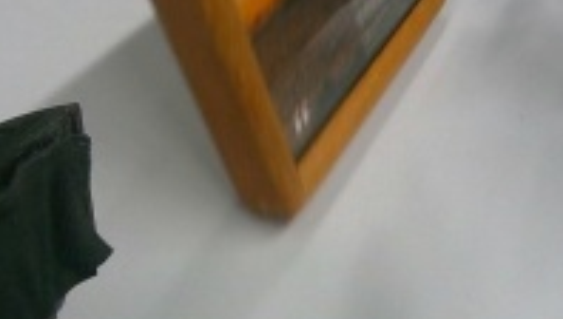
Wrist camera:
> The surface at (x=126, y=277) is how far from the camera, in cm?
20.5 centimeters
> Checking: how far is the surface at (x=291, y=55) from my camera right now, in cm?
20.9 centimeters
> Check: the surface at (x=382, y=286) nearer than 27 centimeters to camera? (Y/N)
Y
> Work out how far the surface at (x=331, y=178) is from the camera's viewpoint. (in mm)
240 millimeters
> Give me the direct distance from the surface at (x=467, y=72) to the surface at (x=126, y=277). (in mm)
182 millimeters
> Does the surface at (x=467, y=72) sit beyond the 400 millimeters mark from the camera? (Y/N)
N
